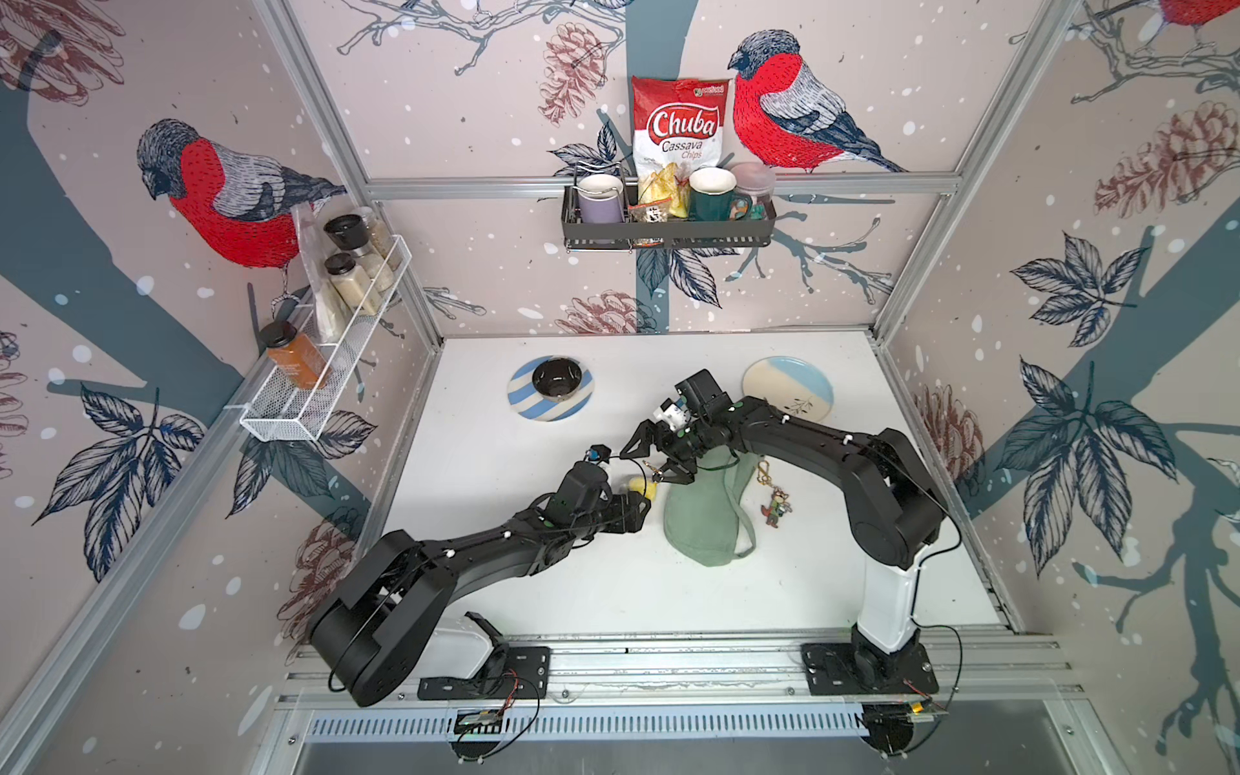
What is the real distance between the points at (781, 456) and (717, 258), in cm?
64.5
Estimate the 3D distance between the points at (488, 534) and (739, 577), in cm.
48.9
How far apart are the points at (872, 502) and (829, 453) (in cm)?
7.3
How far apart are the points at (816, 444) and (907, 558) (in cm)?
15.0
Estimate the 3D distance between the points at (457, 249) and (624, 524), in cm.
73.9
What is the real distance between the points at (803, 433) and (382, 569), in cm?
49.8
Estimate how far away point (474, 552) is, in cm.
52.2
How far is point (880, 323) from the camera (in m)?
1.248
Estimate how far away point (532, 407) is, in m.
1.085
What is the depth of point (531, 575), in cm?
62.8
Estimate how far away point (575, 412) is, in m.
1.068
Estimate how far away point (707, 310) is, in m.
1.249
